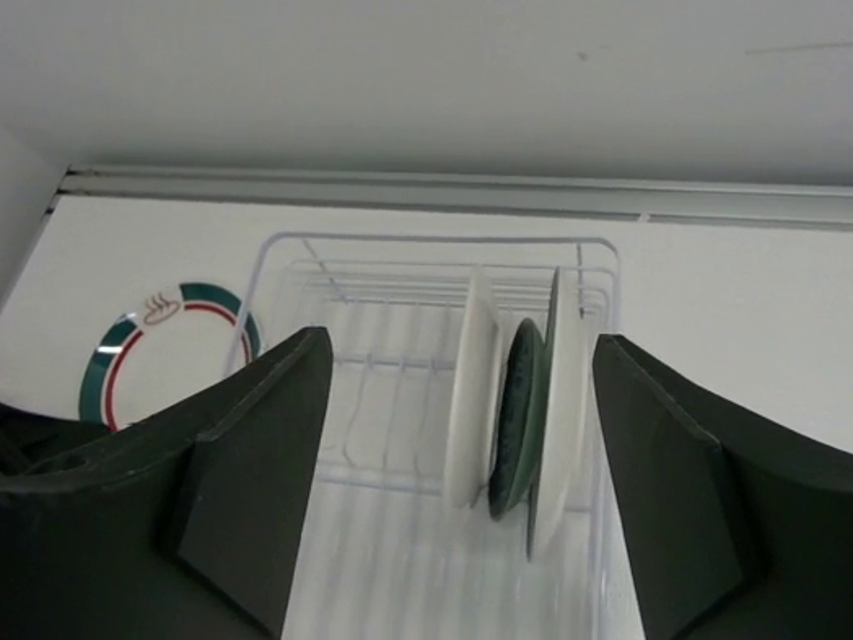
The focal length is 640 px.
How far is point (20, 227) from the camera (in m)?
0.883
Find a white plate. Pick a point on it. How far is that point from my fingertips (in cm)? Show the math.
Where the fingertips would meet: pixel (457, 350), depth ~ 14.9 cm
White plate: pixel (477, 370), depth ~ 39.9 cm
Forward = object depth - fingertip depth = 39.9 - 14.9 = 25.0 cm
Right of the fingertips ~ 0.8 cm
Down from the fingertips ~ 4.9 cm
Straight-line distance = sqrt(forward**2 + right**2 + down**2) = sqrt(25.0**2 + 0.8**2 + 4.9**2) = 25.5 cm
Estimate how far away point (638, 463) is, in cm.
11.5
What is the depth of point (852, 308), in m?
0.549
